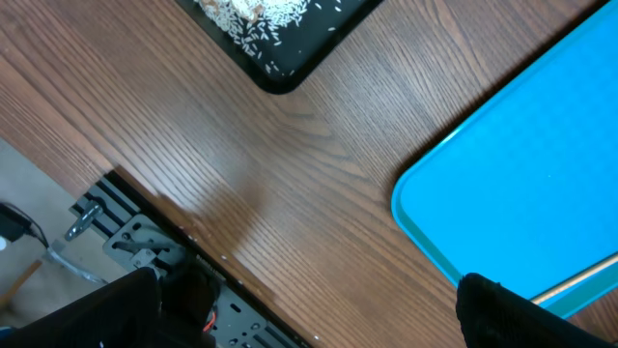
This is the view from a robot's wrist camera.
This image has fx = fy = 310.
How far past the fingertips, in the pointing direction, is the black tray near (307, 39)?
0.252 metres ahead.

Per the end effector's camera, does it need to go up or down to point at the black tray?
Up, in the camera frame.

